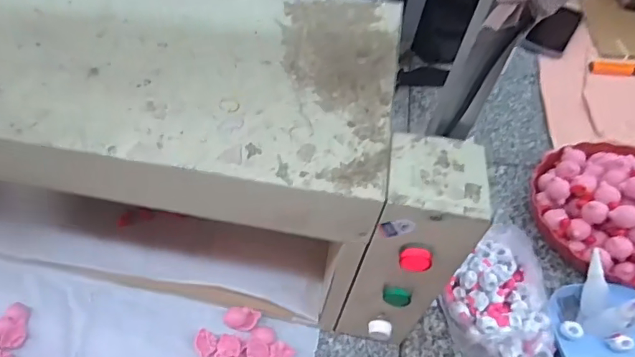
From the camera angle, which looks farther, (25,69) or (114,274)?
(114,274)

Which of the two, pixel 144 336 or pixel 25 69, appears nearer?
pixel 25 69

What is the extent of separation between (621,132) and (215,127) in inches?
30.25

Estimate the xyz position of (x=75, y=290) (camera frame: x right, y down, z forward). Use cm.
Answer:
(-33.6, 15.3, 59.3)

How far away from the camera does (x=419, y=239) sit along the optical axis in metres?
0.432

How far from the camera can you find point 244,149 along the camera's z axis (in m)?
0.421

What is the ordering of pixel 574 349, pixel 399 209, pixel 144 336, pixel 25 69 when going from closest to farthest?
1. pixel 399 209
2. pixel 25 69
3. pixel 144 336
4. pixel 574 349

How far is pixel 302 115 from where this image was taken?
0.453 m

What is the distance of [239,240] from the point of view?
631 mm

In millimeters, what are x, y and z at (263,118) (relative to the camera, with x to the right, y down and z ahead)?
(-53, -55, 445)

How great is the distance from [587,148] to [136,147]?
685mm

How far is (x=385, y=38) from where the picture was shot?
539 millimetres

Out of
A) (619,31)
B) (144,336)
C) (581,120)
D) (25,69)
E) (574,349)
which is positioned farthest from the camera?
(619,31)

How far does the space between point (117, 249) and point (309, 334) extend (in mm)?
288

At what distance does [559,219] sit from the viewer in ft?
2.303

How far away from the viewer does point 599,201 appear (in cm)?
71.0

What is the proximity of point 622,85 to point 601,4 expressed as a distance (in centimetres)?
26.9

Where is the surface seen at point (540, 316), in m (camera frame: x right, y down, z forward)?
(0.277, 0.178, 0.644)

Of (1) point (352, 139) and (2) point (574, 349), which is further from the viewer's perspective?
(2) point (574, 349)

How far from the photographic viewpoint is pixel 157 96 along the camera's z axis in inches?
17.74

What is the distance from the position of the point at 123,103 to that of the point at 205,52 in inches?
4.26

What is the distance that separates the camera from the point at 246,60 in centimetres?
49.8

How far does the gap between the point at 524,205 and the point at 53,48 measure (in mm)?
692
